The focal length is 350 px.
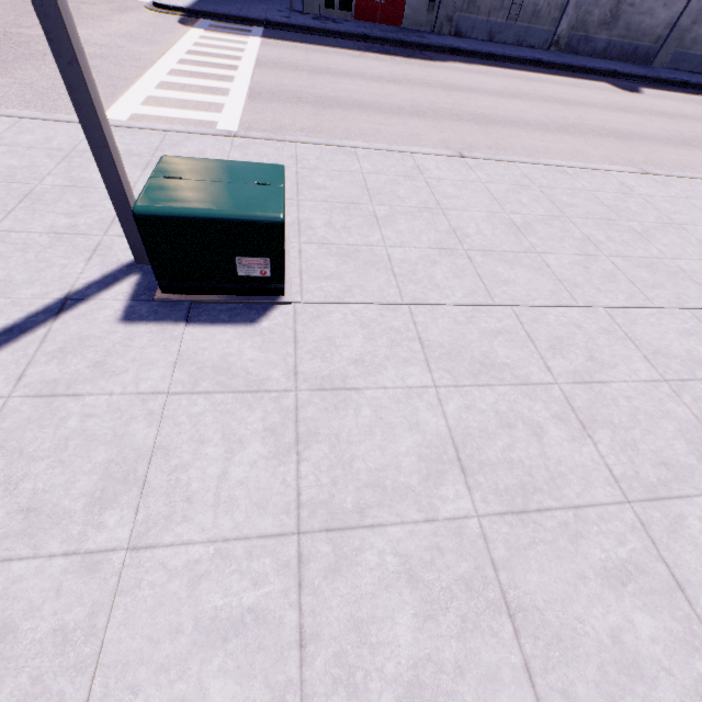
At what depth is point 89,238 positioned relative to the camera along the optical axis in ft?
14.6

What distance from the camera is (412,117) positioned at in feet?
34.3

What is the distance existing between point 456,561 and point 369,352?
6.68 ft

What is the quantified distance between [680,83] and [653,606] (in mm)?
31841

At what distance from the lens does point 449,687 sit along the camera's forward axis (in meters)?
2.11

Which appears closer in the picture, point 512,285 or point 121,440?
point 121,440

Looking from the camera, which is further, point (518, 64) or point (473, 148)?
point (518, 64)

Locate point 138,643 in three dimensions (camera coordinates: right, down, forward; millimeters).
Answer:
(-1252, 1724, 2070)

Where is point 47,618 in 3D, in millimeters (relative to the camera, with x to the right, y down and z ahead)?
(-1799, 1584, 2082)

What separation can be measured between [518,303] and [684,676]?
11.9 feet

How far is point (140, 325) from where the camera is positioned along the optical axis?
11.9 feet

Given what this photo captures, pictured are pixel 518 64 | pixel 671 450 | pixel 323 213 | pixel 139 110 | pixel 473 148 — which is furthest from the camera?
pixel 518 64

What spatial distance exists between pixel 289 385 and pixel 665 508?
349 cm

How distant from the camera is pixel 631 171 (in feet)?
28.7

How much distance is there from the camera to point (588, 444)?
11.0 ft

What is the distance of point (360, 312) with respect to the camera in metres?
4.20

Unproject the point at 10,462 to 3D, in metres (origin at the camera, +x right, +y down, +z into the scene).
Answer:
(-2.54, 0.83, 2.62)

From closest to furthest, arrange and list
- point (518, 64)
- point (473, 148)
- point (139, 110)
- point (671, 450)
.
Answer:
1. point (671, 450)
2. point (139, 110)
3. point (473, 148)
4. point (518, 64)

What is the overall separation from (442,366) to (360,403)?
105 cm

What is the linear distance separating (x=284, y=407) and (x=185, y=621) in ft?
5.30

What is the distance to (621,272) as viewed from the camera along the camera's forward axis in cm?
552

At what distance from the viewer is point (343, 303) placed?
4250mm
